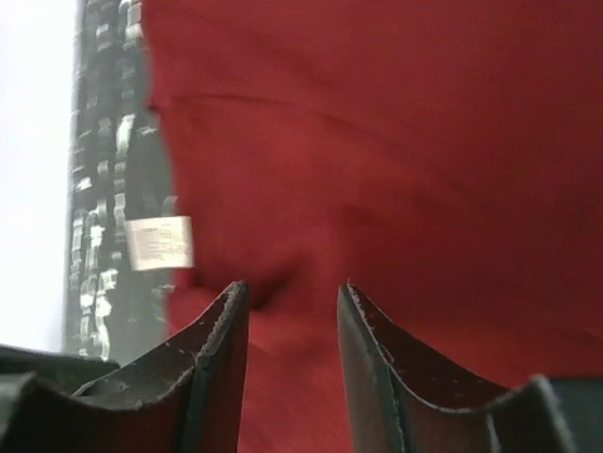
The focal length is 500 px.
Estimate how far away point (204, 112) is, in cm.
24.9
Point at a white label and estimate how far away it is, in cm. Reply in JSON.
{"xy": [159, 241], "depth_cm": 28.9}
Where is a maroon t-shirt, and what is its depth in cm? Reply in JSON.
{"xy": [437, 115], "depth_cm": 15.5}
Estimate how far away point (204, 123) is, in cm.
25.2
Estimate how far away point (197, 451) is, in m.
0.075
